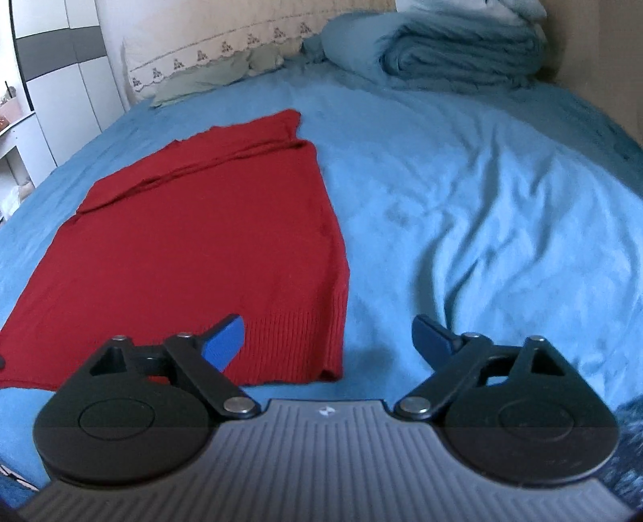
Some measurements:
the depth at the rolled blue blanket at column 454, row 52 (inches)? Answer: 22.0 in.
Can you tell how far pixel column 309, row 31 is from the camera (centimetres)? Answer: 133.1 cm.
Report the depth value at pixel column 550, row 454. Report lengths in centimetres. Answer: 3.5 cm.
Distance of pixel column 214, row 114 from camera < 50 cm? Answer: No.
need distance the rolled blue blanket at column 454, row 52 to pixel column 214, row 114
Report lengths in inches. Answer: 25.8 in.
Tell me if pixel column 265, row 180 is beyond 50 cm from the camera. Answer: No.
